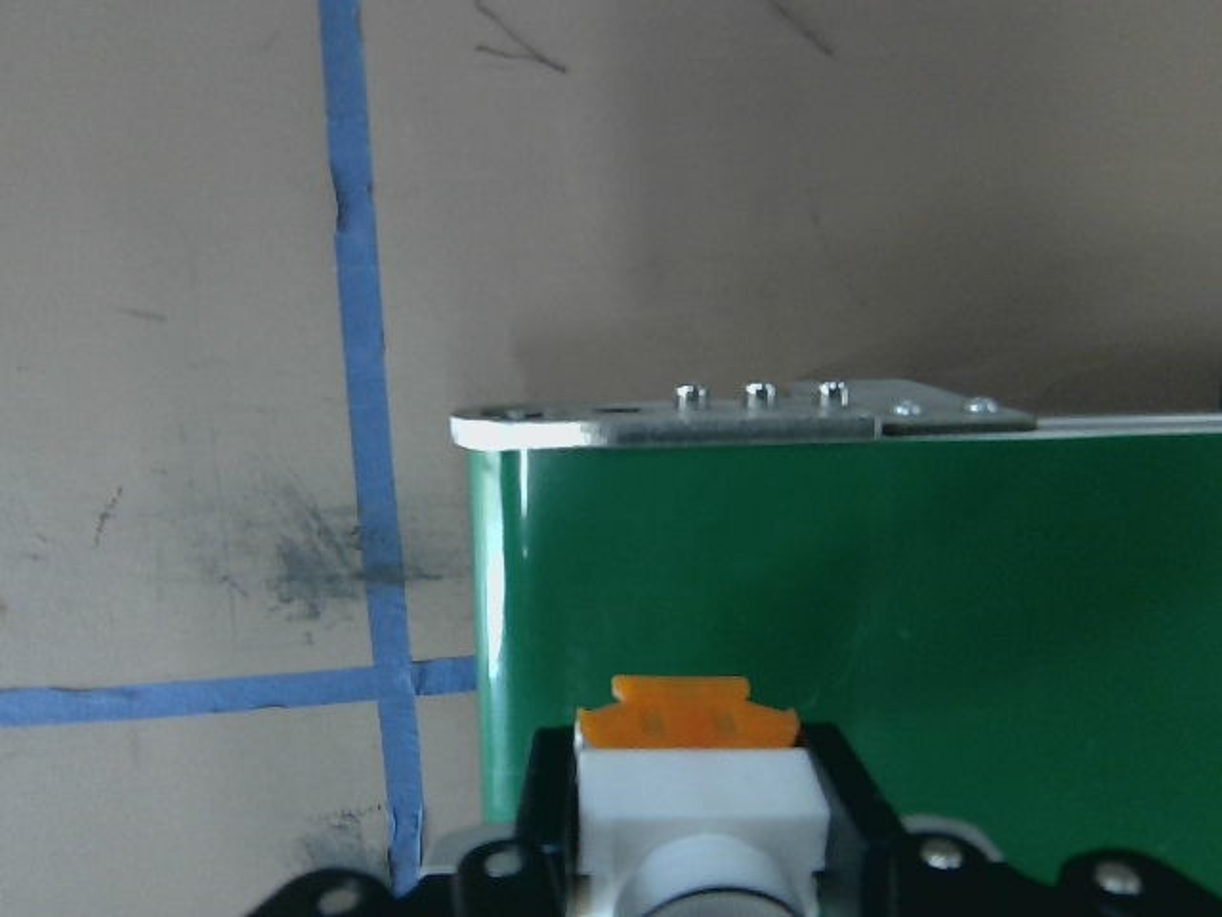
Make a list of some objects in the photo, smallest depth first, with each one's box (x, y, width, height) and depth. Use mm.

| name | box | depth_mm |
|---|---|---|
| blue tape | [319, 0, 103, 894] | 227 |
| blue tape | [0, 669, 380, 57] | 245 |
| blue tape | [412, 657, 63, 40] | 249 |

